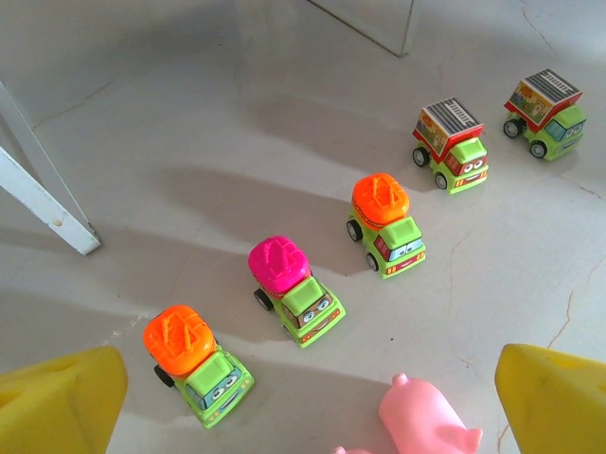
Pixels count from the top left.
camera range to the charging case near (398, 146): No charging case visible.
magenta-topped car visible: Y.
depth of pixel (459, 400): 0.177 m.
pixel of the white shelf leg: (43, 194)
